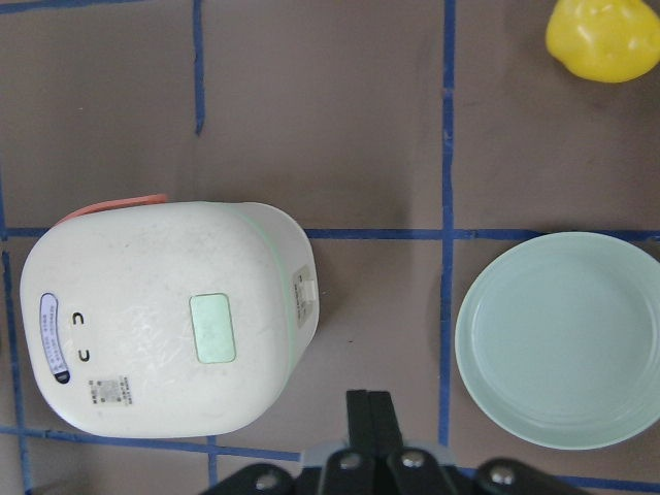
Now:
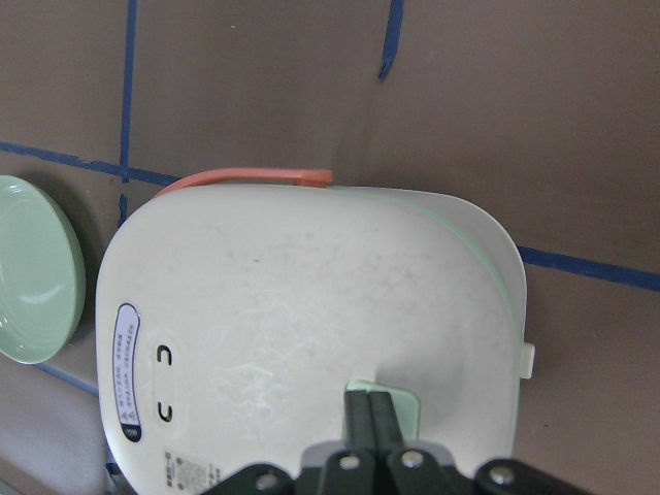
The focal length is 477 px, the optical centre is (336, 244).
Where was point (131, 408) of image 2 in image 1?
[60, 361]
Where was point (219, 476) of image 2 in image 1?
[127, 382]
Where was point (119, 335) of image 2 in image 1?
[43, 315]
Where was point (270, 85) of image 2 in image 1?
[118, 147]
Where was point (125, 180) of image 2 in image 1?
[4, 239]
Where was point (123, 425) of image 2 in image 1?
[55, 375]
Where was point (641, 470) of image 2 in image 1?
[407, 351]
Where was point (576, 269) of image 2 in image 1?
[343, 235]
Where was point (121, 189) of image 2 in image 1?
[1, 246]
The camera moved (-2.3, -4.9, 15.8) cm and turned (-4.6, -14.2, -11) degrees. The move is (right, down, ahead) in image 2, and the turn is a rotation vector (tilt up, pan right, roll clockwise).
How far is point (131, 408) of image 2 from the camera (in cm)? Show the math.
Same point in image 1: (60, 361)
Lens distortion: small
Corrected for the turn = (60, 361) rotated by (4.6, 14.2, 11) degrees = (191, 274)
Disparity in y = 274 - 408 = -134 px
Pixels from centre = 274 - 244 = 30 px
Depth = (focal length · move down - pixels from centre · move ahead) / disparity = (477 · (-4.9) - 30 · 15.8) / (-134) = (-2337.3 - 474) / (-134) = -2811.3 / (-134) = 21.0 cm
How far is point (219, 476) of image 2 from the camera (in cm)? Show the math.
Same point in image 1: (127, 382)
Lens distortion: small
Corrected for the turn = (127, 382) rotated by (4.6, 14.2, 11) degrees = (242, 305)
Disparity in y = 305 - 476 = -171 px
Pixels from centre = 305 - 244 = 61 px
Depth = (focal length · move down - pixels from centre · move ahead) / disparity = (477 · (-4.9) - 61 · 15.8) / (-171) = (-2337.3 - 963.8) / (-171) = -3301.1 / (-171) = 19.3 cm
